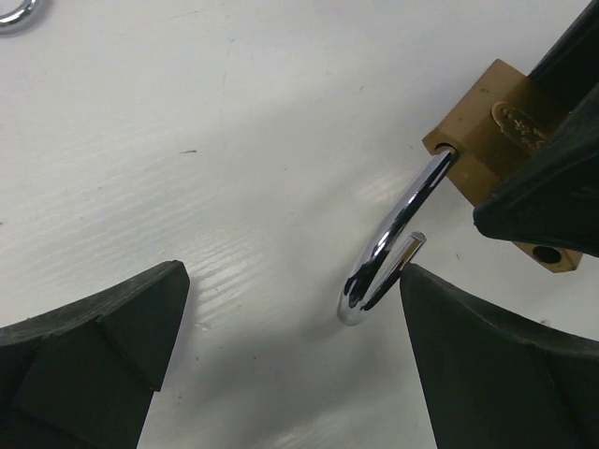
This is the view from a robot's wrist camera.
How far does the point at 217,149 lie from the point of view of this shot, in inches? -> 7.6in
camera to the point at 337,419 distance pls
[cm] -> 17.1cm
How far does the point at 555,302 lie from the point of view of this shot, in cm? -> 20.9cm
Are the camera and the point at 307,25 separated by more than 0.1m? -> yes
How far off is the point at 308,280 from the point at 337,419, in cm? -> 6.6cm
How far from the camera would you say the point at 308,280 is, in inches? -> 7.3in
